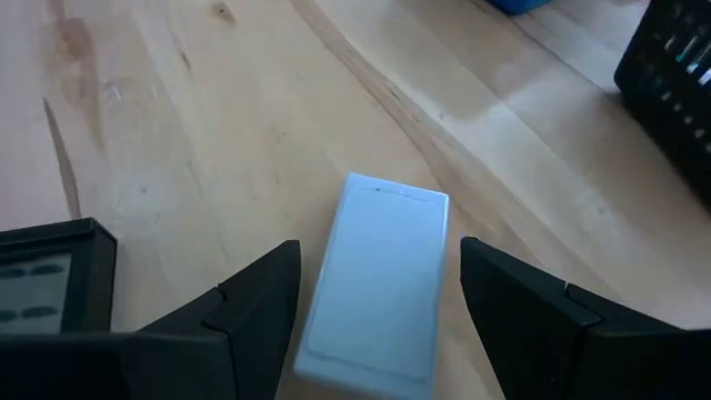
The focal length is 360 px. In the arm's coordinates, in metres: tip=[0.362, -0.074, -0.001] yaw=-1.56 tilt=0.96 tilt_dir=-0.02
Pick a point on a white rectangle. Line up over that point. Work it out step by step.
White rectangle: pixel (369, 340)
Going straight down, the gripper lands at: (388, 260)
Gap right in the image ≈ -0.006 m
Gap up in the image ≈ -0.024 m
Image right, in the arm's axes = (cos(yaw), sin(yaw)) = (cos(-1.56), sin(-1.56)) = (0.011, -1.000)
Image up, in the arm's axes = (-sin(yaw), cos(yaw)) = (1.000, 0.011)
Move = gap right × image right + gap up × image up = -0.006 × (0.011, -1.000) + (-0.024) × (1.000, 0.011) = (-0.024, 0.006) m
Target = tip + move = (0.362, -0.074) + (-0.024, 0.006) = (0.338, -0.068) m
Distance to move = √((-0.024)² + 0.006²) = 0.025 m
Lined up already (within 0.02 m)? 0.025 ≥ 0.02, so no
